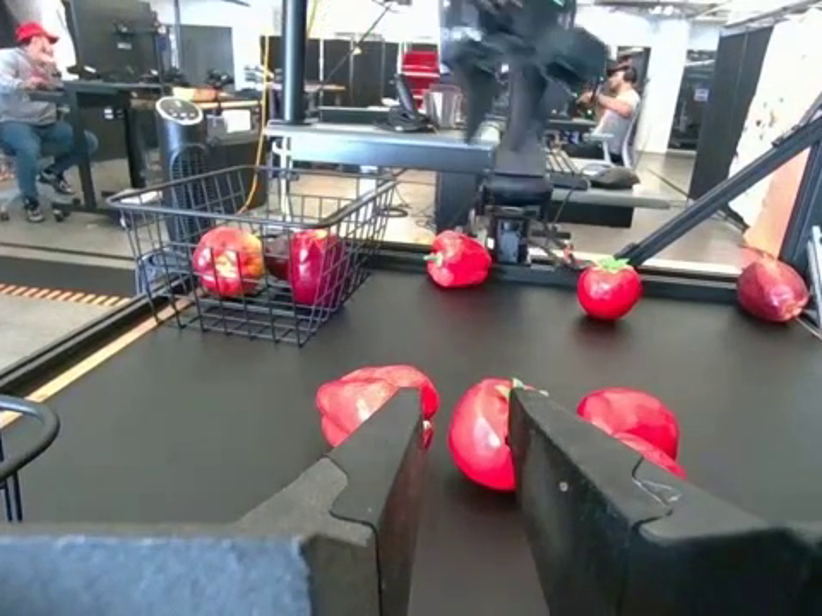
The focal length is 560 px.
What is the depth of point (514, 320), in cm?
61.5
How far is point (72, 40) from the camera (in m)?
3.89
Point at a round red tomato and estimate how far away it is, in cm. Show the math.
Location: (608, 284)
Edge pixels: (577, 290), (641, 290)
Apparent size = 641 - 577 = 64 px
Physical size: about 6.9 cm
Distance = focal length * physical size / apparent size = 560 * 6.9 / 64 = 60.4 cm
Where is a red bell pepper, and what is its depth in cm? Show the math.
Location: (459, 262)
Edge pixels: (427, 259), (490, 259)
Apparent size = 490 - 427 = 63 px
Physical size: about 8.0 cm
Distance = focal length * physical size / apparent size = 560 * 8.0 / 63 = 71.1 cm
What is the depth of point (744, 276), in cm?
66.0
